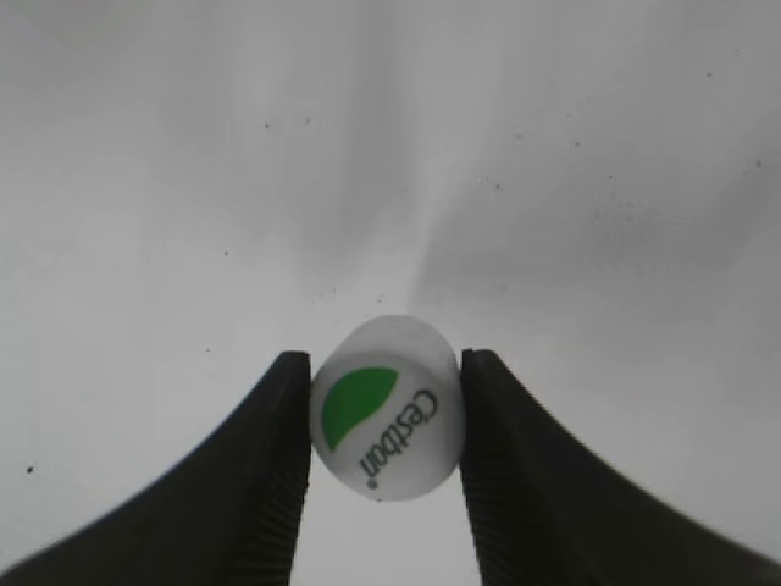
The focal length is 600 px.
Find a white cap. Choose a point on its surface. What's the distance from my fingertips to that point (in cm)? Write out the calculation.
Where the fingertips would meet: pixel (387, 396), depth: about 12.1 cm
White cap: pixel (387, 407), depth: about 11.2 cm
Forward = object depth - fingertip depth = 11.2 - 12.1 = -0.9 cm
Right of the fingertips: about 0.0 cm
Down from the fingertips: about 0.0 cm
Distance = sqrt(forward^2 + right^2 + down^2) = sqrt((-0.9)^2 + 0.0^2 + 0.0^2) = 0.9 cm
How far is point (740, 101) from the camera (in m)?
0.136
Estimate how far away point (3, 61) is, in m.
0.130
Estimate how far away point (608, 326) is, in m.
0.152
